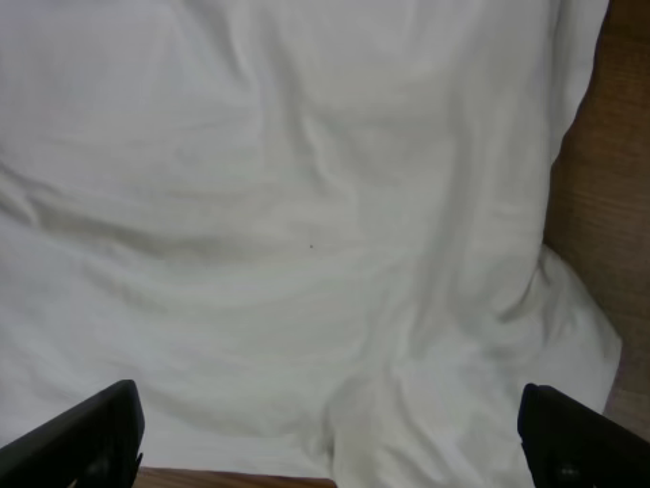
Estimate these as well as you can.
How far does the arm still need to advance before the fingertips are even with the white fabric at (230, 178) in centimeters?
16.6 cm.

Lateral shift needed to align the end effector with the white fabric at (230, 178) in centimeters?
6.2 cm to the left.

